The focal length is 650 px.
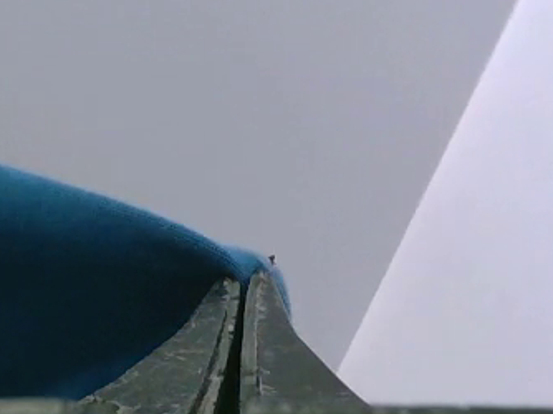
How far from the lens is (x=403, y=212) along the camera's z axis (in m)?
0.848

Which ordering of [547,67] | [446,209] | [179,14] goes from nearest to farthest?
[547,67]
[179,14]
[446,209]

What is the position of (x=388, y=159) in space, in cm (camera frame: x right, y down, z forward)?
(13.9, -5.9, 81.7)

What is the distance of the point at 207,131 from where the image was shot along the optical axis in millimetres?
791

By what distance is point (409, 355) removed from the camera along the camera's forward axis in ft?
2.484

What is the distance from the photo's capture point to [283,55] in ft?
2.482

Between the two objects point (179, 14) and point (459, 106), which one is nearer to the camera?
point (179, 14)

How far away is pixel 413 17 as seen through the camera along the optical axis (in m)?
0.744

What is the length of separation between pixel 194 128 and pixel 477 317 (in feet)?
1.274

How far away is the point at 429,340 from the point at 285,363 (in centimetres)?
66.9

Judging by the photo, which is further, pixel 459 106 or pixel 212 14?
pixel 459 106

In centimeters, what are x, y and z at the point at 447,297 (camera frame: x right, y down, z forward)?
(18.9, 10.0, 72.1)

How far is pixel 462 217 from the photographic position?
743 mm

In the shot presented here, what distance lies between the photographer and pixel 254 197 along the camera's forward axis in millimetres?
831

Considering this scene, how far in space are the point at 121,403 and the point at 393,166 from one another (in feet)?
2.514

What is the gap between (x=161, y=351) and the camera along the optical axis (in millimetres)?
96

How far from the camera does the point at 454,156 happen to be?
0.804 m

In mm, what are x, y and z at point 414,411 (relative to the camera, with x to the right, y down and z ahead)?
(7, 11, 34)

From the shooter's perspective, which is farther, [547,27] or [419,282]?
[419,282]

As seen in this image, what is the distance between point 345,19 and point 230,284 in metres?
0.655

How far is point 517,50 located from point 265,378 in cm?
73.9

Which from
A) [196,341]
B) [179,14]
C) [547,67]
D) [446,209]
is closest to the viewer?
[196,341]

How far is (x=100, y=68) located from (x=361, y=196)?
0.356 m
